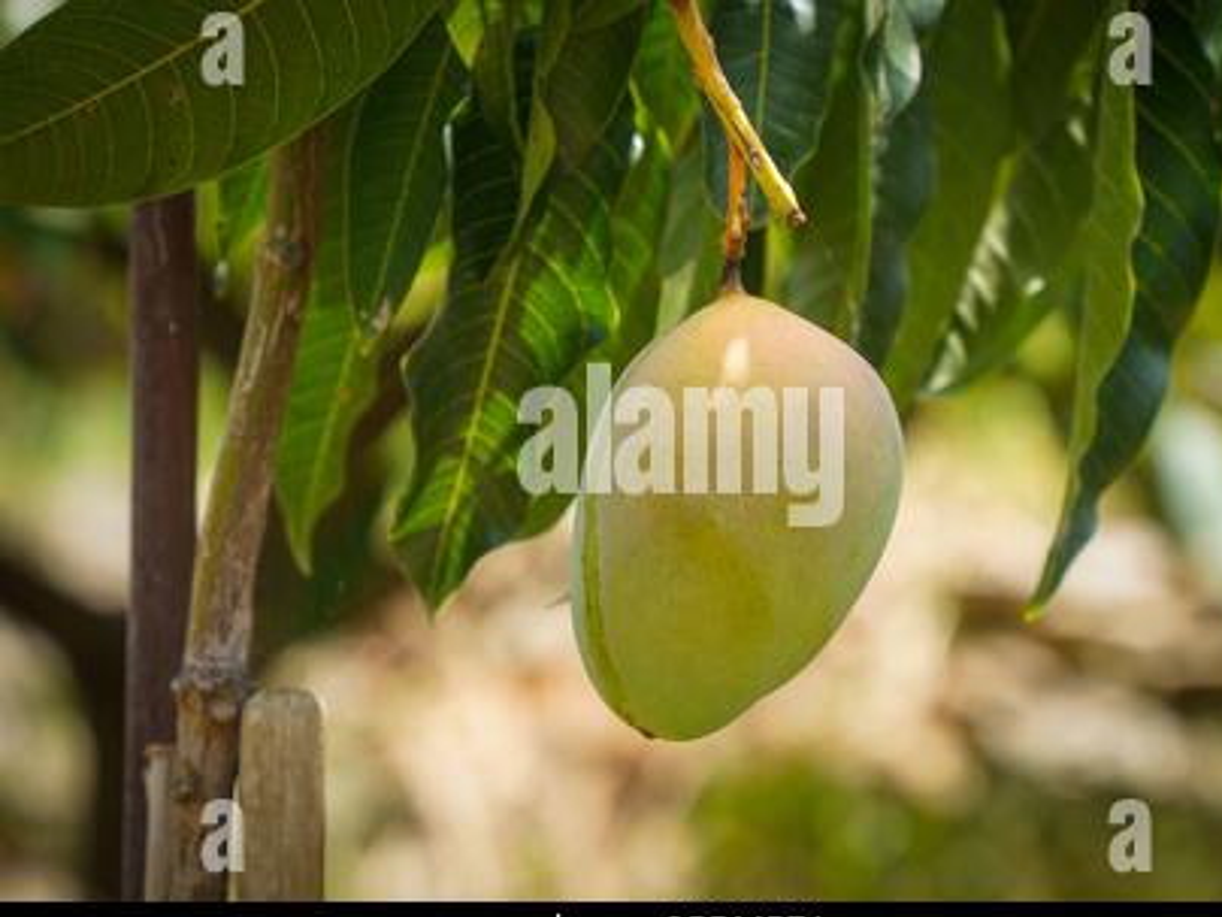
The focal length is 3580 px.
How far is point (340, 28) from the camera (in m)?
0.919
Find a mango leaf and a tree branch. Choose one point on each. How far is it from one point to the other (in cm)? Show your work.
Mango leaf: pixel (361, 270), depth ≈ 98.2 cm
Tree branch: pixel (243, 516), depth ≈ 96.7 cm
Difference across the image ≈ 7.4 cm
Depth difference = 98.2 - 96.7 = 1.5 cm
Straight-line distance = √(difference across the image² + depth difference²) = √(7.4² + 1.5²) = 7.6 cm
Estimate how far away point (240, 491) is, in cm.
96.8
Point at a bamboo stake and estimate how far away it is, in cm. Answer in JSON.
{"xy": [282, 797], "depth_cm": 93.7}
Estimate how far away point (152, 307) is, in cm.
103.5
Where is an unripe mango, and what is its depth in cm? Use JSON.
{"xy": [718, 549], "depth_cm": 83.4}
